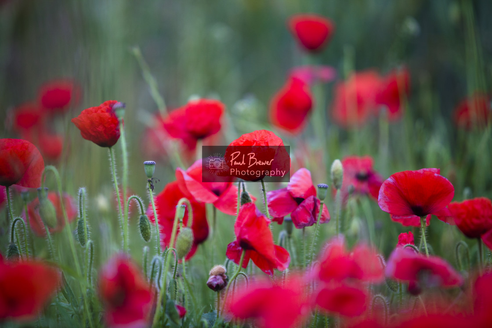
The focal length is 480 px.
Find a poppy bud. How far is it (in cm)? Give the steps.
Location: (46, 209)
Edges: (40, 188), (52, 227)
Size in pixels = √((52 − 40)² + (227 − 188)²) = 41 px
Real size ≈ 3.3 cm
Depth = focal length × real size / size in pixels = 480 × 3.3 / 41 = 38.6 cm
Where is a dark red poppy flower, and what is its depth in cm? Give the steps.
Location: (169, 212)
Edges: (158, 193), (201, 242)
Size in pixels = √((201 − 158)² + (242 − 193)²) = 65 px
Real size ≈ 6.2 cm
Depth = focal length × real size / size in pixels = 480 × 6.2 / 65 = 45.8 cm
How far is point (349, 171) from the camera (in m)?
0.578
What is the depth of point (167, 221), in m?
0.468
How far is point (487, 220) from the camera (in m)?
0.388
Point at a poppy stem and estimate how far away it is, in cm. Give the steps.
Location: (424, 233)
Edges: (421, 216), (427, 256)
Size in pixels = √((427 − 421)² + (256 − 216)²) = 40 px
Real size ≈ 3.4 cm
Depth = focal length × real size / size in pixels = 480 × 3.4 / 40 = 40.8 cm
